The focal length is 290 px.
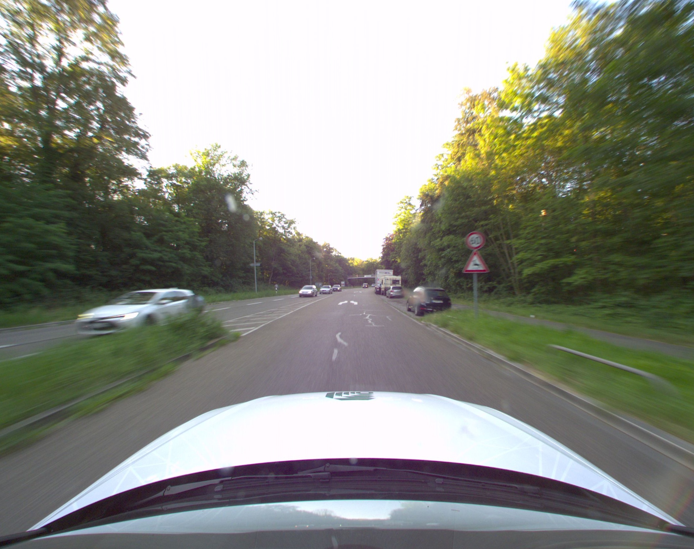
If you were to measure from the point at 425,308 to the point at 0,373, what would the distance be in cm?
1316

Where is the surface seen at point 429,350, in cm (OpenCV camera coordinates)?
(187, 170, 659)

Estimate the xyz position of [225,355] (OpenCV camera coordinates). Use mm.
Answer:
(-2639, 1753, 6297)

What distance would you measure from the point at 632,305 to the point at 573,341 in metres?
8.16

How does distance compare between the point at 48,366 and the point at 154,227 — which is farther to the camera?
the point at 154,227

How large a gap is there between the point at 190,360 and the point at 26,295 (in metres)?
19.5

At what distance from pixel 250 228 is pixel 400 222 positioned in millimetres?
26180

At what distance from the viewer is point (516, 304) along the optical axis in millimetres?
16430

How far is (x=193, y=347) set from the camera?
6388 mm

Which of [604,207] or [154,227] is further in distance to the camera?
[154,227]

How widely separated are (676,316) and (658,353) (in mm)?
5144

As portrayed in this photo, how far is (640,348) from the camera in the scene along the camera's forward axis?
5.60 m

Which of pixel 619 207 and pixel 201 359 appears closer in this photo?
pixel 201 359

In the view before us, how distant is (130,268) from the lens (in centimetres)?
2390

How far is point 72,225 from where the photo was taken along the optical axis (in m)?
21.4

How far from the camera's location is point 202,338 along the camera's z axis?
7012mm

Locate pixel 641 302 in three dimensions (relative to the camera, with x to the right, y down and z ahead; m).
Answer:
(10.62, 0.99, 10.54)

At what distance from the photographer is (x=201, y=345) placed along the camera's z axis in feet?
22.0

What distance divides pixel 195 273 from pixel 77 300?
1117cm

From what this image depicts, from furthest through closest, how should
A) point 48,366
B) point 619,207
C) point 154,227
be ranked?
point 154,227 → point 619,207 → point 48,366

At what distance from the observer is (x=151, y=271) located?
26418mm

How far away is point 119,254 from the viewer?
24.2m

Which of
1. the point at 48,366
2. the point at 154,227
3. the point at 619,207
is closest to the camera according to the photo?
the point at 48,366
